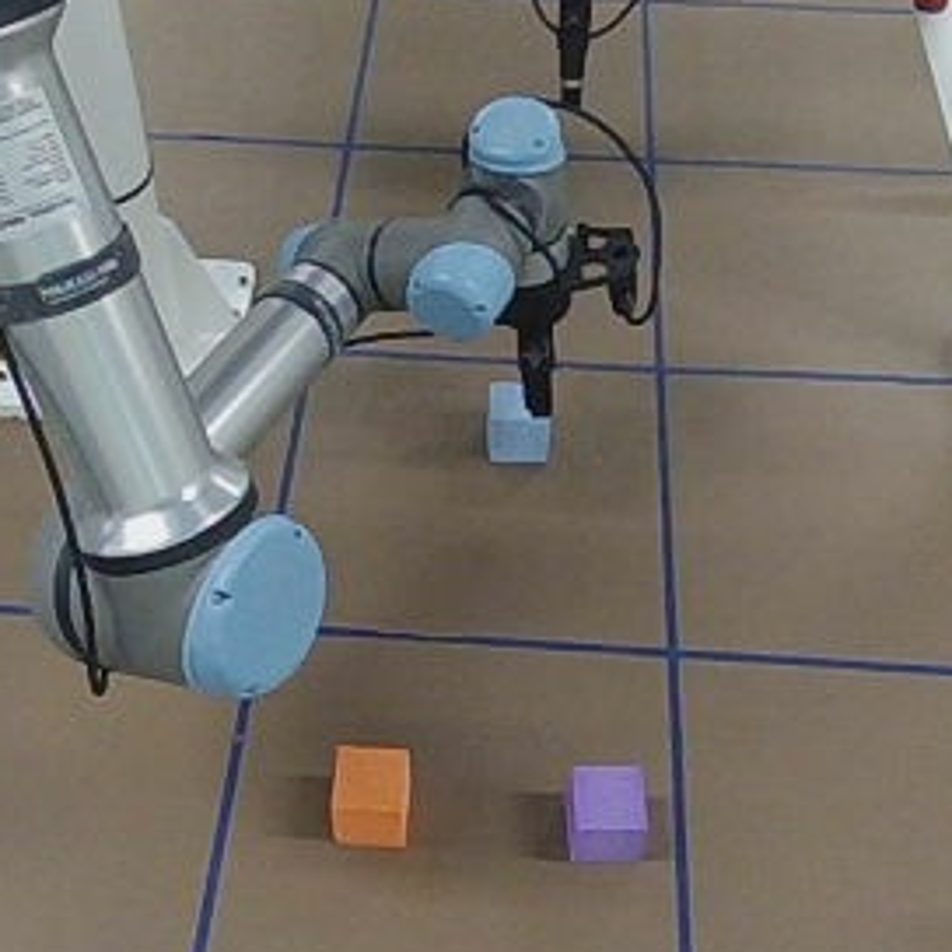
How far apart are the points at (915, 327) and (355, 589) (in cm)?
74.9
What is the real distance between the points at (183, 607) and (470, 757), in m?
0.445
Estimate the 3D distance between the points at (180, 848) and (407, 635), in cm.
30.0
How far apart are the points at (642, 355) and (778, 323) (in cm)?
17.2
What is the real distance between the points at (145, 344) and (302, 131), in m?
1.132
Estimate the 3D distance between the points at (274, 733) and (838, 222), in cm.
100.2
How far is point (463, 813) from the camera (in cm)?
113.3
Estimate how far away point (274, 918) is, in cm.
107.8
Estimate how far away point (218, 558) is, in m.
0.771
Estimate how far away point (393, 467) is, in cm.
137.7
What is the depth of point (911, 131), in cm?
172.9
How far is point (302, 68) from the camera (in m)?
1.809
